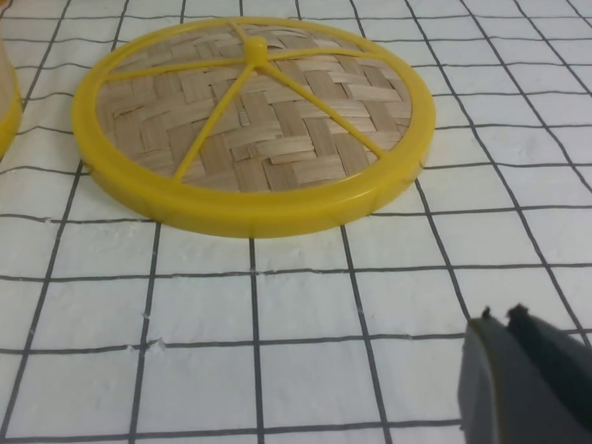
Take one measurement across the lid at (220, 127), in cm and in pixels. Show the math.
Physical size ≈ 21.0 cm
Edge pixels: (74, 127), (434, 127)
Size in pixels = 434 - 74 = 360 px
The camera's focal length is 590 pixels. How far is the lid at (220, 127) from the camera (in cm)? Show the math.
Distance = focal length * physical size / size in pixels = 590 * 21.0 / 360 = 34.4 cm
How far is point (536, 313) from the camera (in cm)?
27.0
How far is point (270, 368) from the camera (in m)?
0.247
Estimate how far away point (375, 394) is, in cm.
23.9
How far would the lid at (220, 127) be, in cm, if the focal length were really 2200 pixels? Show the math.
Distance = focal length * physical size / size in pixels = 2200 * 21.0 / 360 = 128.3 cm
